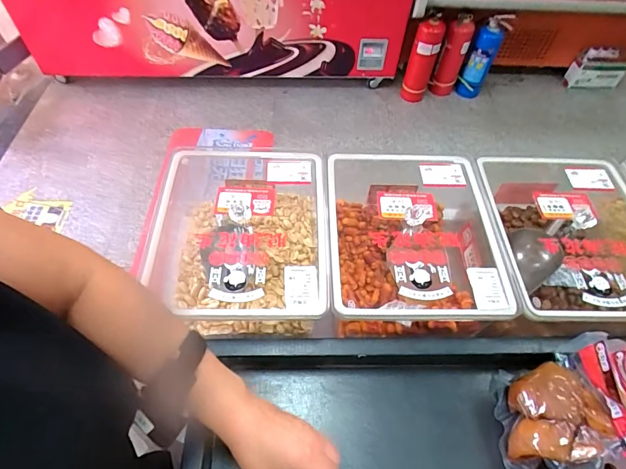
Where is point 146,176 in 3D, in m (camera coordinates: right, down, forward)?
(-0.695, -0.245, 1.639)

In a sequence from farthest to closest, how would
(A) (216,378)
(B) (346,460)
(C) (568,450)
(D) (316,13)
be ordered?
(D) (316,13)
(B) (346,460)
(C) (568,450)
(A) (216,378)

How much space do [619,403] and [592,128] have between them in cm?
178.8

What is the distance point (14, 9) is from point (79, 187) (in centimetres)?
70.3

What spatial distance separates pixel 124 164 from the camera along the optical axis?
1.658m

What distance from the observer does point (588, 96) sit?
1.747 meters

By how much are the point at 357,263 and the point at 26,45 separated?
5.855ft

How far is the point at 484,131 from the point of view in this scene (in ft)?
5.607

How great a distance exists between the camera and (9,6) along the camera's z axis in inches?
58.33

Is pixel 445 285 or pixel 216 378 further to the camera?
pixel 445 285

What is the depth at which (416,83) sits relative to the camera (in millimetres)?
1749

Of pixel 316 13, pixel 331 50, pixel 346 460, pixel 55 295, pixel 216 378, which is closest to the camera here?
pixel 55 295

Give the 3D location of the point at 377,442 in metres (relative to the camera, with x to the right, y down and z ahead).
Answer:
(0.085, 0.277, 0.521)

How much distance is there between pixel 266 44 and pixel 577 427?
5.469 feet

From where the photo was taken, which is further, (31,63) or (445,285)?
(31,63)

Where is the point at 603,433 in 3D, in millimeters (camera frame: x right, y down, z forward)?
(328, 225, 443)

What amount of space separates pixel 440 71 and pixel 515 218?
1207 mm

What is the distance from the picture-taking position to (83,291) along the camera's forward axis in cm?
34.0

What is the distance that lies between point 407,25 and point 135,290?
157.8 cm

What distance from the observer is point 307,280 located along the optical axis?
52.2 cm

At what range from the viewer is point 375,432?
1.728 ft

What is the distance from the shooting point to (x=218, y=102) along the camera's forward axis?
194.6 centimetres

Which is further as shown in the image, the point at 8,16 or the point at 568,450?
the point at 8,16
